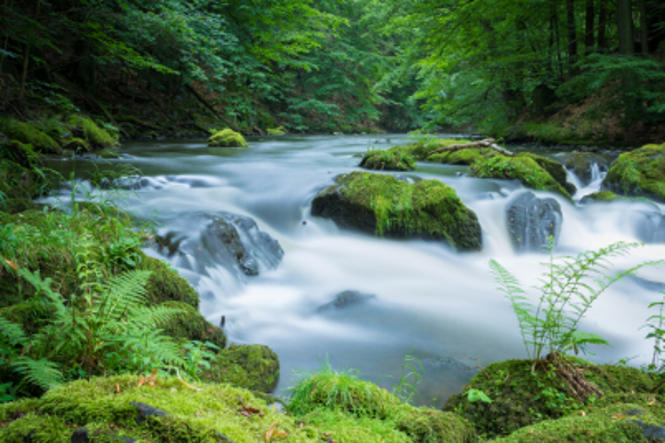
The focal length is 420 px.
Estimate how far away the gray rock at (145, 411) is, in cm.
149.5
